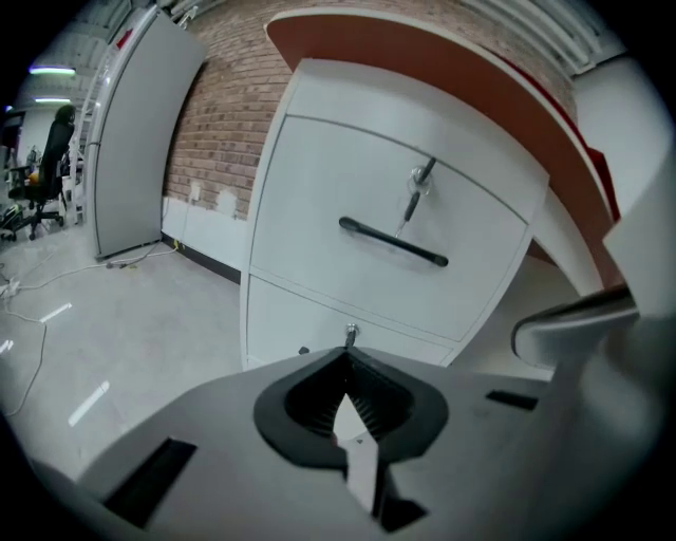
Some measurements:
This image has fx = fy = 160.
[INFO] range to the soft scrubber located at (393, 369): No soft scrubber visible.
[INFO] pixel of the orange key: Not found.
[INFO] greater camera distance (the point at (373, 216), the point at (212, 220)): The point at (212, 220).
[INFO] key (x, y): (420, 179)
